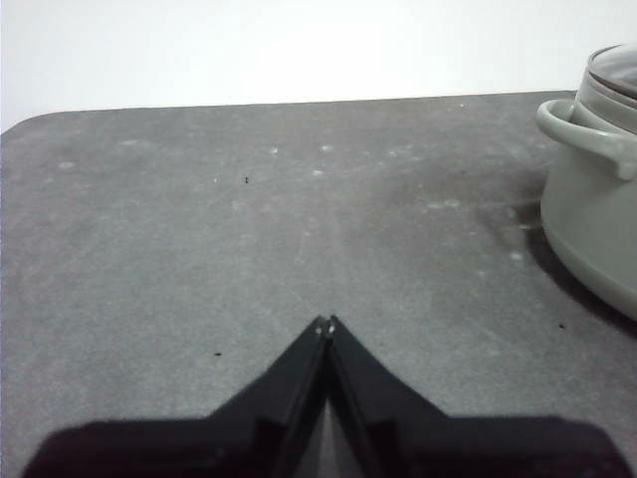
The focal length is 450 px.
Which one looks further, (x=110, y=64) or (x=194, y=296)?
(x=110, y=64)

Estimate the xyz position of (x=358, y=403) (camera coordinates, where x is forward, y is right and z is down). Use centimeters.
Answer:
(8.3, 0.6, 3.0)

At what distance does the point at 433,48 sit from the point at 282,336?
0.57 m

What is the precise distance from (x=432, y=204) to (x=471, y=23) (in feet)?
1.29

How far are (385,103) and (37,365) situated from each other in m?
0.58

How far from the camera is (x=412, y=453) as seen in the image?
0.171 feet

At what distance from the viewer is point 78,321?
11.89 inches

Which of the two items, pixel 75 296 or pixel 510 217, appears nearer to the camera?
pixel 75 296

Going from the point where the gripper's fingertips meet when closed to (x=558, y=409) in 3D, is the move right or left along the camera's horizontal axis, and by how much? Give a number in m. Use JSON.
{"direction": "right", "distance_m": 0.123}

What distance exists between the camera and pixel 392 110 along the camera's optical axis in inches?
26.46

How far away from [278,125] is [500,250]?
374 millimetres

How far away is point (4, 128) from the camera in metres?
0.70

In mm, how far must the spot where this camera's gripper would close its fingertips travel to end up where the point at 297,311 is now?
178

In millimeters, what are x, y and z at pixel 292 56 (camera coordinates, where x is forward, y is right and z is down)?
(684, -51, -277)

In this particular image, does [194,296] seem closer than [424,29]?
Yes

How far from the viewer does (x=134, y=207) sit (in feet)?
1.43

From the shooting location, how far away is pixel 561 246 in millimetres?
309

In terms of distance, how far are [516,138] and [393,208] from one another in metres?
0.24

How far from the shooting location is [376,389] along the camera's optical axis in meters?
0.09

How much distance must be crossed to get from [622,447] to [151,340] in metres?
0.27

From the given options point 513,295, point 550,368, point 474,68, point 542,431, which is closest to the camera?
point 542,431

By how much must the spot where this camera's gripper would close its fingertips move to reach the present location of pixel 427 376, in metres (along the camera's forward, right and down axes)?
(0.127, 0.058, 0.052)

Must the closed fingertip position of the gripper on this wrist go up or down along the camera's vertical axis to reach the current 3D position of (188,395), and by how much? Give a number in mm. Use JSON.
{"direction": "down", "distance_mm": 60}

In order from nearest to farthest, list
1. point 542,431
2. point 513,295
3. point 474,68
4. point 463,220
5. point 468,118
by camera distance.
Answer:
point 542,431, point 513,295, point 463,220, point 468,118, point 474,68

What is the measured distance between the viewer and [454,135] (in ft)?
1.90

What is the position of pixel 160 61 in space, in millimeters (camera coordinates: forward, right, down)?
(675, -245, -265)

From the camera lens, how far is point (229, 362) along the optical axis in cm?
27.0
